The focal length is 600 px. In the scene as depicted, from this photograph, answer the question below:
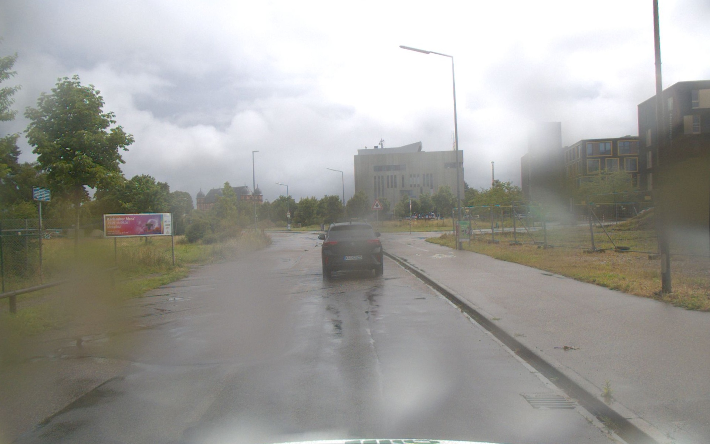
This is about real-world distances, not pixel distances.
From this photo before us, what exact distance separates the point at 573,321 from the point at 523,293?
317cm

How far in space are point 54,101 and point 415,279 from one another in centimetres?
1518

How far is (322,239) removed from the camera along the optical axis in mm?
16334

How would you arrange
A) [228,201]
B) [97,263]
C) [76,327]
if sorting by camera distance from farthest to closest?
[228,201] → [97,263] → [76,327]

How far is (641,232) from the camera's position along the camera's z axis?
35310 mm

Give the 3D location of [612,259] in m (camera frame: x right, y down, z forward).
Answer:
(7.54, 1.16, 17.87)

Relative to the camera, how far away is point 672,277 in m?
12.5

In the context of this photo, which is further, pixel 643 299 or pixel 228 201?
pixel 228 201

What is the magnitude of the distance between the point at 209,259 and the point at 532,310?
19720 mm

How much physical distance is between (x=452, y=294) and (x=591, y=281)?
3195mm

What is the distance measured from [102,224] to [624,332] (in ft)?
62.6

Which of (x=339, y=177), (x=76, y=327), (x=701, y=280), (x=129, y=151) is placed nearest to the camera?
(x=76, y=327)

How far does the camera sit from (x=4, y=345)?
8.50 m

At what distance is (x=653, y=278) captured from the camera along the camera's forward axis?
492 inches

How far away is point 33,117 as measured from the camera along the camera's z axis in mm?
21786

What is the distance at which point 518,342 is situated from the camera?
752 centimetres

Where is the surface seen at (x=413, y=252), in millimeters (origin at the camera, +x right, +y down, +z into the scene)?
(2324, 1435, 26485)

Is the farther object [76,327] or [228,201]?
[228,201]

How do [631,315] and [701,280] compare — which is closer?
[631,315]

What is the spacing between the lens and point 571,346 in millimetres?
6825

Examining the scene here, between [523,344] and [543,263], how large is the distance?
10292mm

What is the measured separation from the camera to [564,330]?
782 centimetres

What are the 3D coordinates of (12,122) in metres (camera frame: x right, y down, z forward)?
(-8.95, -2.34, 15.32)
